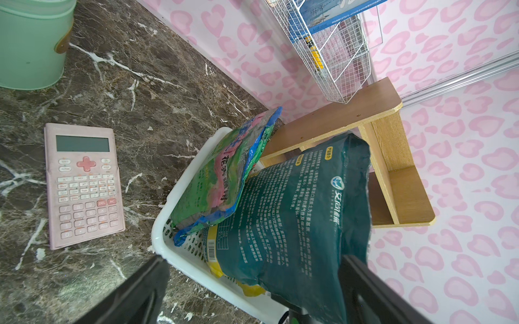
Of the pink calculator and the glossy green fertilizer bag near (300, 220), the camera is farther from the pink calculator.
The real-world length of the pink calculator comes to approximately 15.9 cm.
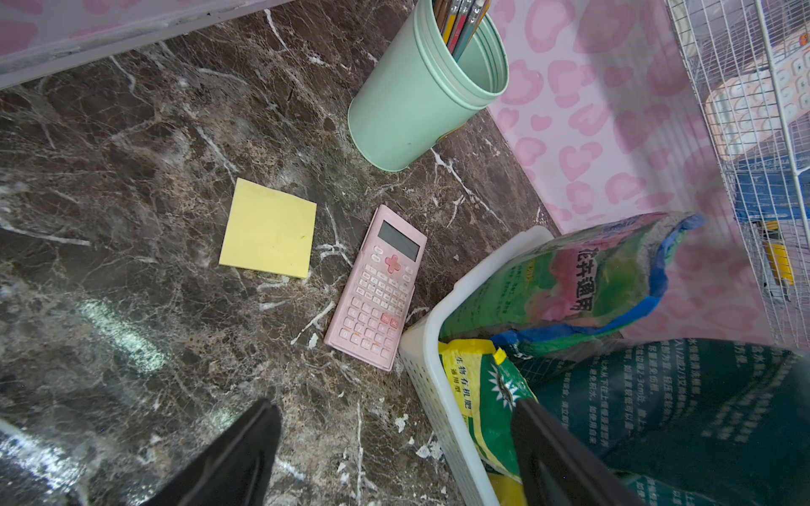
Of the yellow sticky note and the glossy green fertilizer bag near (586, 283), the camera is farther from the yellow sticky note.
